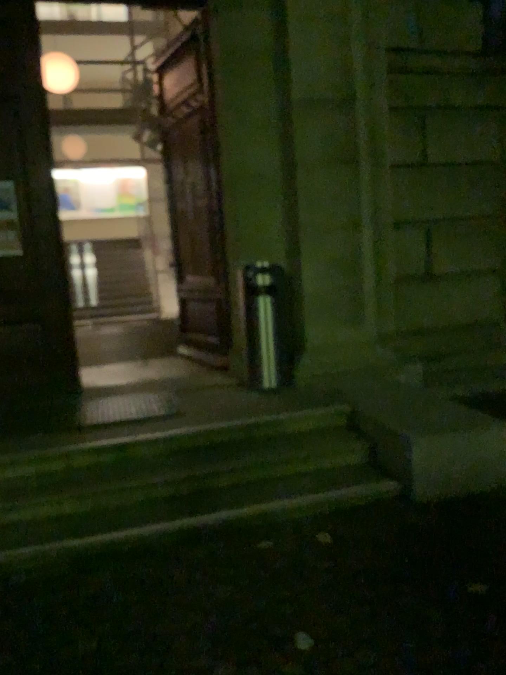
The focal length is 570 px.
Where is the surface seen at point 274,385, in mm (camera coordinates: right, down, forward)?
(179, 442, 4609)

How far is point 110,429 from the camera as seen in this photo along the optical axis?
3.90 meters

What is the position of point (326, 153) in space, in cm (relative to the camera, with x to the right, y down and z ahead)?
(61, -145, 468)

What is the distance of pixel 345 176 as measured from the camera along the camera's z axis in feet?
15.6

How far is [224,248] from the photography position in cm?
493

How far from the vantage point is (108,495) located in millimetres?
3369

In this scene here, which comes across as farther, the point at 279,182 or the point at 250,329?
the point at 279,182

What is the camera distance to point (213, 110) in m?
4.76

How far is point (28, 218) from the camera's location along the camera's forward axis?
15.9 feet

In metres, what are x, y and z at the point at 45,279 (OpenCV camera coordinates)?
(-1.81, -0.44, 5.00)

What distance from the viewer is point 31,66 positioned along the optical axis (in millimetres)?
4777

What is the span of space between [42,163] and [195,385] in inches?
90.5

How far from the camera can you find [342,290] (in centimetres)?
488

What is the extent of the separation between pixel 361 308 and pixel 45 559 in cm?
313

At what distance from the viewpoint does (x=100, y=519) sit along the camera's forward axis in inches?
126

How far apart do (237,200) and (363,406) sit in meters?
2.05

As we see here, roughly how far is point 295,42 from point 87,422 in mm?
3354

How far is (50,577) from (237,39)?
4.15 m

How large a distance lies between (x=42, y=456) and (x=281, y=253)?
257 cm
